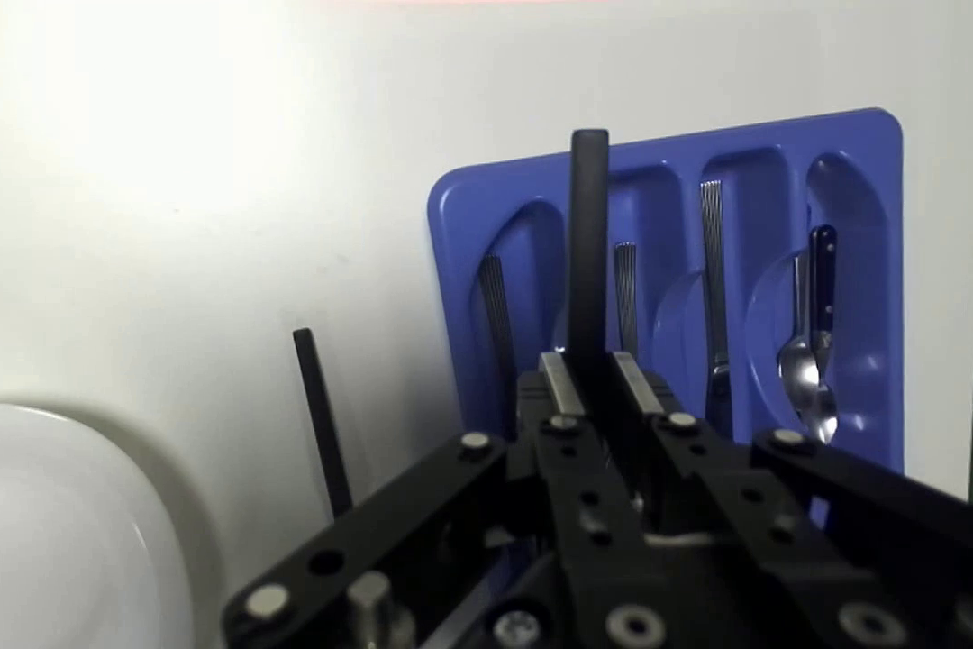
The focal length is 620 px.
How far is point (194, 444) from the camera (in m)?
0.329
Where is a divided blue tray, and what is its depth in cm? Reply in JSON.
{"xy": [873, 261], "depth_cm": 41.0}
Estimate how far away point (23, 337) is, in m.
0.302
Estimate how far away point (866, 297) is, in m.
0.419
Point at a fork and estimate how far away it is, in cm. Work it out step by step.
Position in the image: (587, 234)
Edges: (585, 378), (588, 129)
Apparent size = sqrt((588 - 585)^2 + (378 - 129)^2) = 249 px
Physical size ≈ 6.4 cm
Depth = focal length * physical size / apparent size = 620 * 6.4 / 249 = 15.9 cm
